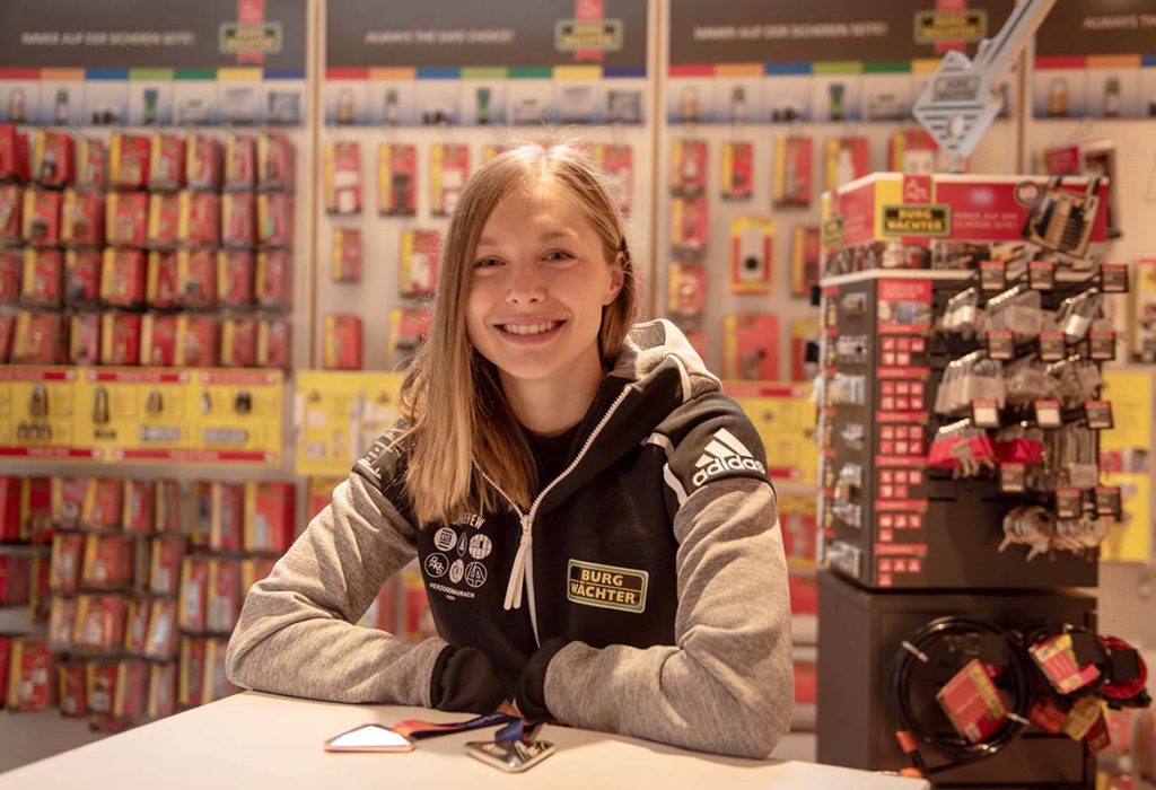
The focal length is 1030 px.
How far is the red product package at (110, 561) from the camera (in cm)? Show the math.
Opposite edges: (107, 534), (107, 589)
Physical size ~ 24.8 cm
Size in pixels = 589 - 534 = 55 px
Depth = focal length * physical size / size in pixels = 1030 * 24.8 / 55 = 464.4 cm
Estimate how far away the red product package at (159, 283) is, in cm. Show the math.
Opposite edges: (163, 251), (160, 309)
Physical size ~ 26.2 cm
Size in pixels = sqrt((163 - 160)**2 + (309 - 251)**2) = 58 px
Depth = focal length * physical size / size in pixels = 1030 * 26.2 / 58 = 465.3 cm
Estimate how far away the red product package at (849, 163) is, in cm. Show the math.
Opposite edges: (834, 137), (834, 189)
Physical size ~ 22.1 cm
Size in pixels = 189 - 137 = 52 px
Depth = focal length * physical size / size in pixels = 1030 * 22.1 / 52 = 437.8 cm
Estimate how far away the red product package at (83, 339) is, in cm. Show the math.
Opposite edges: (85, 312), (85, 365)
Physical size ~ 24.2 cm
Size in pixels = 365 - 312 = 53 px
Depth = focal length * physical size / size in pixels = 1030 * 24.2 / 53 = 470.3 cm
